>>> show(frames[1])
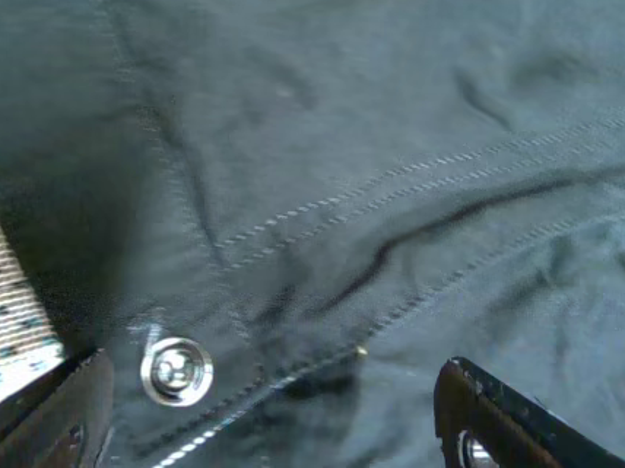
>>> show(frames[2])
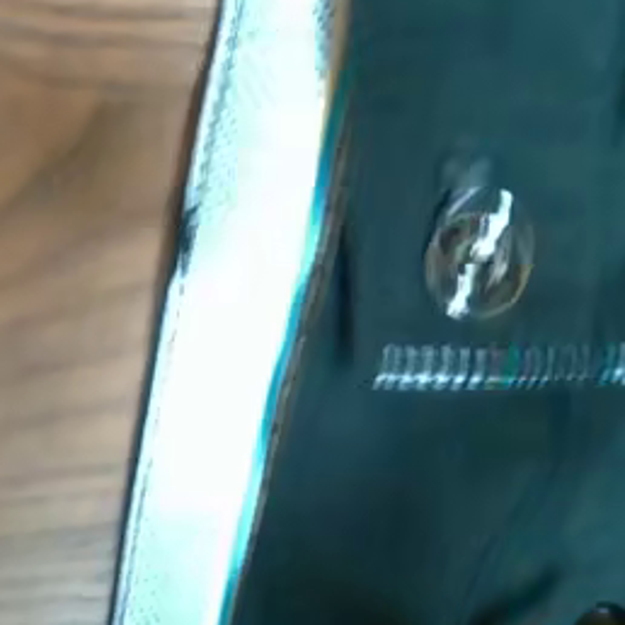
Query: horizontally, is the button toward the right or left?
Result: right
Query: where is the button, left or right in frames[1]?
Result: left
